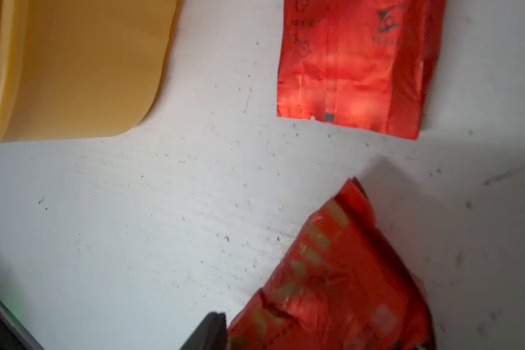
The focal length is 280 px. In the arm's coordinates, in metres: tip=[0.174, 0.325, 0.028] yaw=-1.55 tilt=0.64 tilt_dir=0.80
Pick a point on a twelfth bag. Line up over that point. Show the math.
Twelfth bag: at (331, 299)
Going straight down, the gripper lands at: (296, 326)
Gap right in the image ≈ 0.016 m
Gap up in the image ≈ 0.017 m
Image right, in the arm's axes = (cos(yaw), sin(yaw)) = (cos(-1.55), sin(-1.55)) = (0.021, -1.000)
Image up, in the arm's axes = (-sin(yaw), cos(yaw)) = (1.000, 0.021)
Move = gap right · image right + gap up · image up = 0.016 · (0.021, -1.000) + 0.017 · (1.000, 0.021) = (0.017, -0.016) m
New position = tip + move = (0.174, 0.325) + (0.017, -0.016) = (0.191, 0.309) m
Length of the move = √(0.017² + (-0.016)²) = 0.023 m
Lined up already (within 0.02 m)? 0.023 ≥ 0.02, so no
